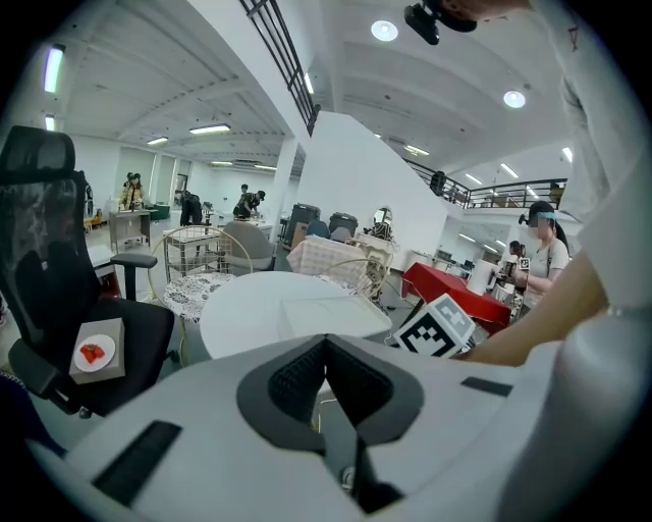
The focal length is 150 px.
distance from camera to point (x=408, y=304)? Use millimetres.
2213
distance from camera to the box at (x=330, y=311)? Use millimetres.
351
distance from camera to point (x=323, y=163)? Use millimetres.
3429
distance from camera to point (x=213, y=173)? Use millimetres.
4996
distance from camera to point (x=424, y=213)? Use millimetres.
3476
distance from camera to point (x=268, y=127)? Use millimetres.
2707
